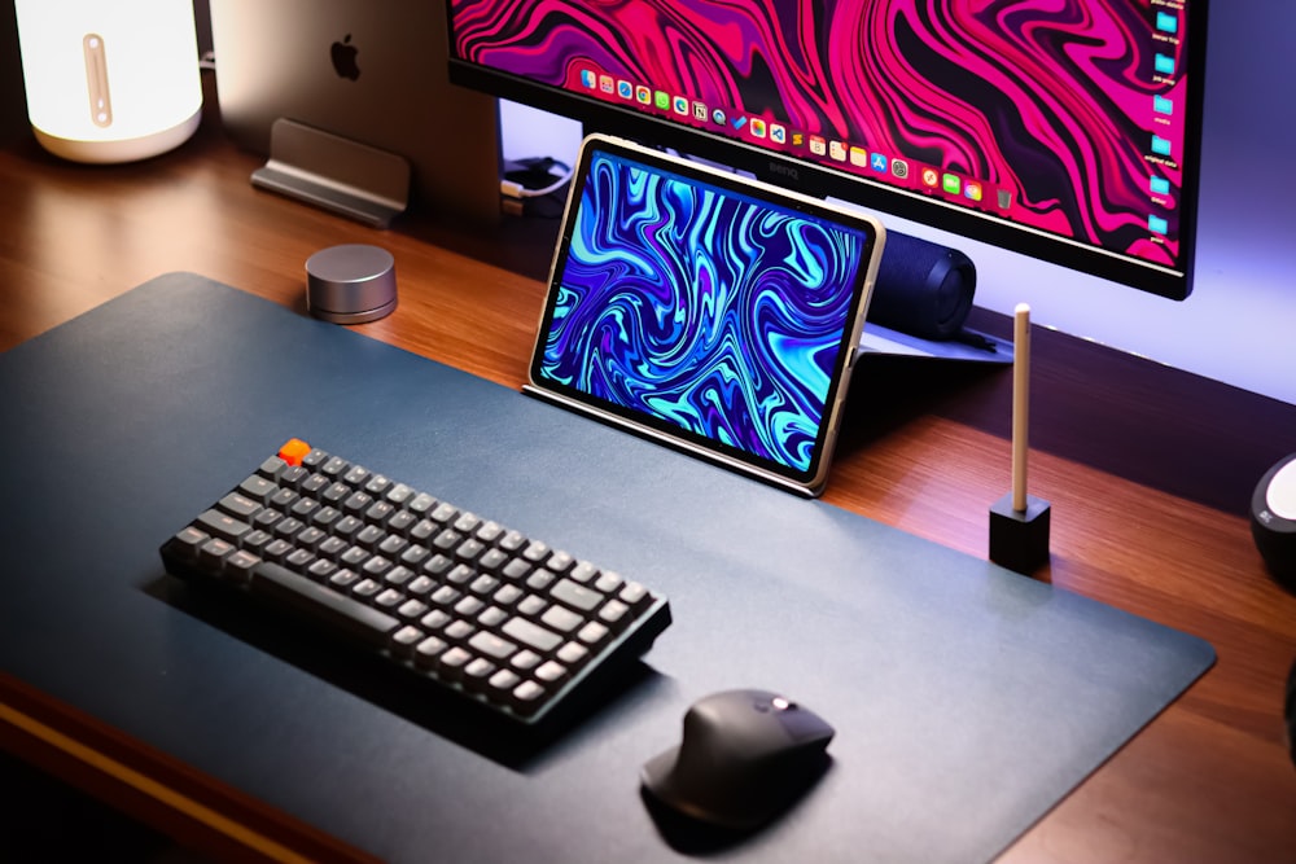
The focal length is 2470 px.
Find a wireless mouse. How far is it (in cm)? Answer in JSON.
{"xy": [741, 759], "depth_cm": 144.2}
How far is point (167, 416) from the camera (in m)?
1.785
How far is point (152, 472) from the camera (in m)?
1.728
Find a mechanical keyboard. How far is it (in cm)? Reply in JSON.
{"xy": [417, 583], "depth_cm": 157.9}
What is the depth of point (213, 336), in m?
1.881
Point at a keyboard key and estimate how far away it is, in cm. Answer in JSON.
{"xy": [323, 602], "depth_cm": 156.9}
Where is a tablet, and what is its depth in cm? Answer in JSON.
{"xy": [706, 311], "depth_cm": 176.2}
